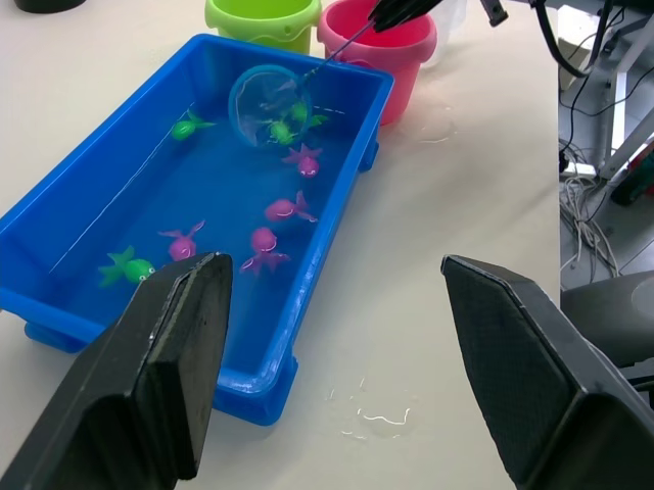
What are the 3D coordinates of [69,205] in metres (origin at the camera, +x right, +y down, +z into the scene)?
(-0.177, -0.026, 0.276)

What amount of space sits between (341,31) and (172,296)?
42.5 cm

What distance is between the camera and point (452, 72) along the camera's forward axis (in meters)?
0.514

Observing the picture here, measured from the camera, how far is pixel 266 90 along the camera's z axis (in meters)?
0.358

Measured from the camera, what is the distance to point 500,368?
0.233 feet

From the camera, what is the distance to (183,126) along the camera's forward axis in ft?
1.211

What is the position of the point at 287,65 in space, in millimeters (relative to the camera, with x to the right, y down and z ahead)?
(-35, -164, 370)

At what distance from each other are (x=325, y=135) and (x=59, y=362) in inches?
11.32

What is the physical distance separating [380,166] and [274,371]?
0.848 feet

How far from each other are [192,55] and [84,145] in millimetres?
145

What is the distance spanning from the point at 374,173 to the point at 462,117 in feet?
0.489

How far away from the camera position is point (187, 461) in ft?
0.215

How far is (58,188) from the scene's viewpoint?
26.4 cm

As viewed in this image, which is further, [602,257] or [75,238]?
[602,257]

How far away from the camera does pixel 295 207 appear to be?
0.333 metres

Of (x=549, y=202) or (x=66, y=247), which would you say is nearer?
(x=66, y=247)

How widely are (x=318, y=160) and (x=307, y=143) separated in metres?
0.027

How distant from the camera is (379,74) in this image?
35.0 cm

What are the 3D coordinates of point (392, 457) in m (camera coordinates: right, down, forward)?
(0.040, 0.130, 0.241)

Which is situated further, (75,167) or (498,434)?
(75,167)

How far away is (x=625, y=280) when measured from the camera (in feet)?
1.431

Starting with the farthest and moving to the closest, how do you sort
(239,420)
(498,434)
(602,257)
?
(602,257)
(239,420)
(498,434)

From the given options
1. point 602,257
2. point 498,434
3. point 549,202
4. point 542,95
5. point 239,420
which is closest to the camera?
point 498,434
